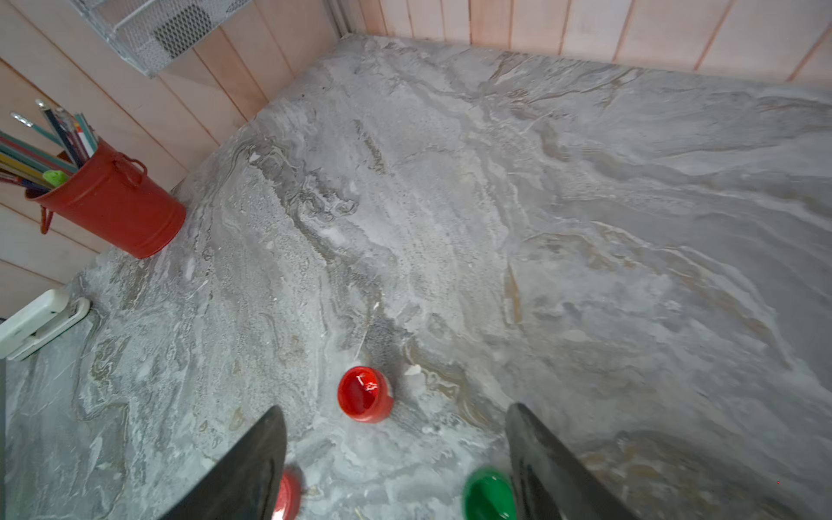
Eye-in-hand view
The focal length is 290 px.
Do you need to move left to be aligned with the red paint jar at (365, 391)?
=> Yes.
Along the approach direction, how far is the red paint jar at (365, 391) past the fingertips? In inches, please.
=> 3.4 in or so.
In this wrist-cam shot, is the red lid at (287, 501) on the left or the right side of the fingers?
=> Left, as far as I can tell.
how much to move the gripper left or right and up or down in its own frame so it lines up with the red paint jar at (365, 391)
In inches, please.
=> It's 1.0 in left and 3.6 in down in the gripper's frame.
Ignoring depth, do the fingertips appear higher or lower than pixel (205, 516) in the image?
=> The fingertips are higher in the image.
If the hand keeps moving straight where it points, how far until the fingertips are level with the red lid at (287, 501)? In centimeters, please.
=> The red lid at (287, 501): 4.7 cm.
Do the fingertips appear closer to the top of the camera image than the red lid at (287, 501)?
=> Yes.
